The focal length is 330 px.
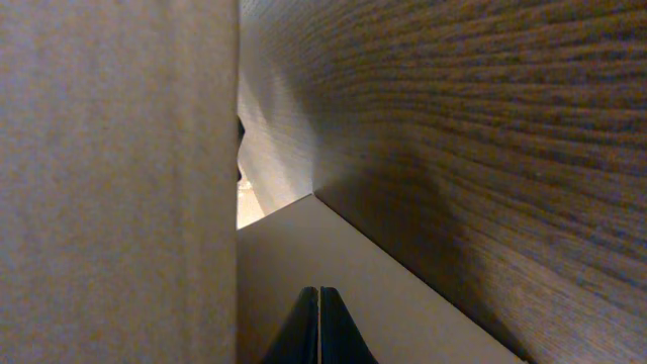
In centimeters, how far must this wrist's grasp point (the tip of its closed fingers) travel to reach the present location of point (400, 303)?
5.5

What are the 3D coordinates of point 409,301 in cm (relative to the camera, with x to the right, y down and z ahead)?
(3.7, 5.0, 13.6)

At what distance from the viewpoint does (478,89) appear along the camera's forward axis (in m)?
0.07

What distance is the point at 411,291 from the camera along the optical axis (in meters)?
0.14

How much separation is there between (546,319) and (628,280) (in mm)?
31

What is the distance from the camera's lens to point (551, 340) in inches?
3.48

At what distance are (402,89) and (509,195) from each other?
4.2cm

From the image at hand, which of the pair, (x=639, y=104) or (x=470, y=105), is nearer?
(x=639, y=104)

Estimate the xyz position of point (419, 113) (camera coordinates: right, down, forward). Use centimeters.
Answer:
(2.9, -1.9, 9.5)

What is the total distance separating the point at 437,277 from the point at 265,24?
0.16 meters

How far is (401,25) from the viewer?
0.280 ft

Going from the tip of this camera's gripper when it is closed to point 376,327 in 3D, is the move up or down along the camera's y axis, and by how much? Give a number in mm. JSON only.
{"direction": "down", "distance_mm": 22}

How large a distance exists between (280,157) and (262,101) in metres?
0.06

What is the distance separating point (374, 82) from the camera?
0.359ft

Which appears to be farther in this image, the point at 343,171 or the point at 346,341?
the point at 343,171

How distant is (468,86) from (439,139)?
0.02 m

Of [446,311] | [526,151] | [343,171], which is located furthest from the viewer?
[343,171]

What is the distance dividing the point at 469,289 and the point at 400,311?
0.03 m

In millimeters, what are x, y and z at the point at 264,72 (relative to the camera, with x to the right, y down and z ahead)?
(-40, -77, 234)

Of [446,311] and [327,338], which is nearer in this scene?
[327,338]

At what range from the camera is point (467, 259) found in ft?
0.35

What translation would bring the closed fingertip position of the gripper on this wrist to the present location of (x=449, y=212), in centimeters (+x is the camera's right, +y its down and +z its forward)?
(4.1, -2.5, 1.0)

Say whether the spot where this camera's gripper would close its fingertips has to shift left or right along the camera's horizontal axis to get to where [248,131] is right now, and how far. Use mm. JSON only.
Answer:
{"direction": "left", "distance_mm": 103}

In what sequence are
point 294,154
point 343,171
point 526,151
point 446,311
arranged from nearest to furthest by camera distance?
point 526,151
point 446,311
point 343,171
point 294,154

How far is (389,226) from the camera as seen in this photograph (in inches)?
6.08

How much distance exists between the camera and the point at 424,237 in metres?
0.13

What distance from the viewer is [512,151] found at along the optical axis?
72mm
